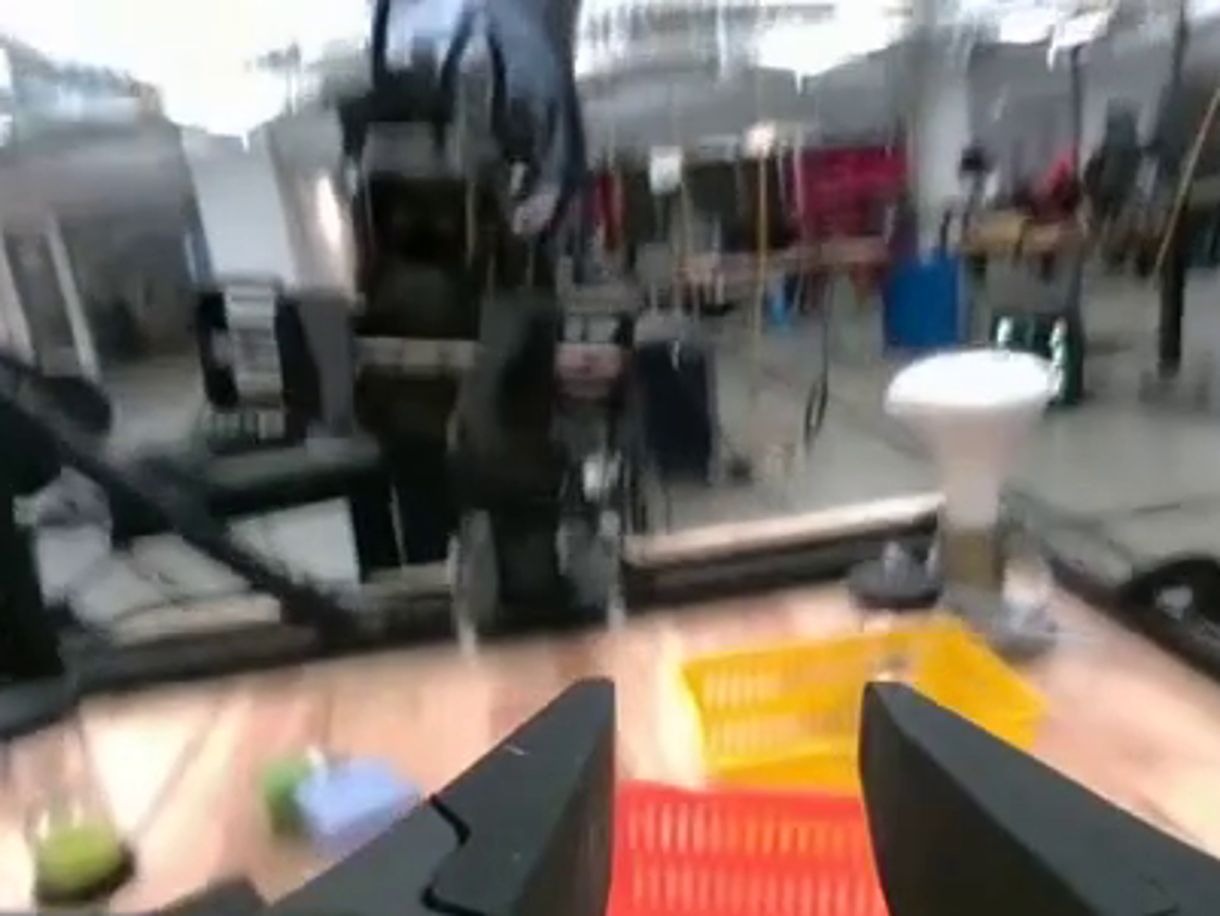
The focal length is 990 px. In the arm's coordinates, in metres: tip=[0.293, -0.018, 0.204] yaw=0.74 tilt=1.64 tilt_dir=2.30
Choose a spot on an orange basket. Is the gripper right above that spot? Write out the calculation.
Orange basket: at (749, 911)
Spot straight below the gripper: below the image
Error right in the image ≈ 0.009 m
Error up in the image ≈ 0.249 m
Image right, in the arm's axes = (cos(yaw), sin(yaw)) = (cos(0.74), sin(0.74)) = (0.738, 0.674)
Image up, in the arm's axes = (-sin(yaw), cos(yaw)) = (-0.674, 0.738)
Move = error right × image right + error up × image up = 0.009 × (0.738, 0.674) + 0.249 × (-0.674, 0.738) = (-0.161, 0.190) m
Target = tip + move = (0.293, -0.018) + (-0.161, 0.190) = (0.132, 0.172) m
Length of the move = √((-0.161)² + 0.190²) = 0.249 m
Lined up (within 0.02 m)? 0.249 ≥ 0.02, so no
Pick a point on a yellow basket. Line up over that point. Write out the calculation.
Yellow basket: at (777, 695)
Spot straight below the gripper: below the image
Error right in the image ≈ 0.040 m
Error up in the image ≈ 0.382 m
Image right, in the arm's axes = (cos(yaw), sin(yaw)) = (cos(0.74), sin(0.74)) = (0.738, 0.674)
Image up, in the arm's axes = (-sin(yaw), cos(yaw)) = (-0.674, 0.738)
Move = error right × image right + error up × image up = 0.040 × (0.738, 0.674) + 0.382 × (-0.674, 0.738) = (-0.228, 0.309) m
Target = tip + move = (0.293, -0.018) + (-0.228, 0.309) = (0.065, 0.291) m
Length of the move = √((-0.228)² + 0.309²) = 0.384 m
Lined up to begin with (within 0.02 m)? 0.384 ≥ 0.02, so no
